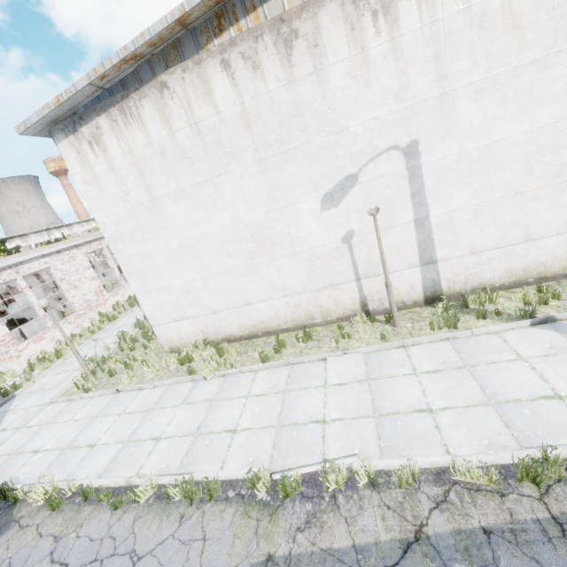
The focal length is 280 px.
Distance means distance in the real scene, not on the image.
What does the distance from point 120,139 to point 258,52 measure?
443 centimetres

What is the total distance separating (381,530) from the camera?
3799 millimetres

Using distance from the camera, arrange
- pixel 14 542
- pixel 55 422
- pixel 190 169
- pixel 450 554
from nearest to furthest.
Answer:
pixel 450 554 → pixel 14 542 → pixel 190 169 → pixel 55 422

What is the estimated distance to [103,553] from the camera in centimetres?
466

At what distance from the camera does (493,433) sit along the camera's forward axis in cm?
450

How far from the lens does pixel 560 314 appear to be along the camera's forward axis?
621 cm

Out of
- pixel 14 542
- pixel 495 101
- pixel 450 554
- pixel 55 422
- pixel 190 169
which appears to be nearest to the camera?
pixel 450 554

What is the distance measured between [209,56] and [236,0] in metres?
1.25

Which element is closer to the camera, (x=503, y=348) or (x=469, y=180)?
(x=503, y=348)

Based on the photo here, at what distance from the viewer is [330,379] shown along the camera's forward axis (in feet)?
22.2

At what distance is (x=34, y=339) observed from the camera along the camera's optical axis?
1529 cm

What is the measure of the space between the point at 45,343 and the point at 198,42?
17019mm

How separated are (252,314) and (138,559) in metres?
6.16

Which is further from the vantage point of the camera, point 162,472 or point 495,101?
point 495,101

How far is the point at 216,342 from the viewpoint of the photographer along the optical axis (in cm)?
1016

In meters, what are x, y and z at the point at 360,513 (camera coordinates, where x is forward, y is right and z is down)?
(4.05, 1.10, 3.29)

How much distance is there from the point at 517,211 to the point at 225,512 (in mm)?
9174

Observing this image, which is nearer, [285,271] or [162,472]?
[162,472]

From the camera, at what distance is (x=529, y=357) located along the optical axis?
18.4ft

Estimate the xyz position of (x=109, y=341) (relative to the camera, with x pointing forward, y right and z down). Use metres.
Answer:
(14.34, -8.80, 2.93)

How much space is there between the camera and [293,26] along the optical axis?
6.43 m

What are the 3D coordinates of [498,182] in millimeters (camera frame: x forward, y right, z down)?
(6961, 5275, -2491)

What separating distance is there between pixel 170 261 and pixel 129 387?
14.0 ft
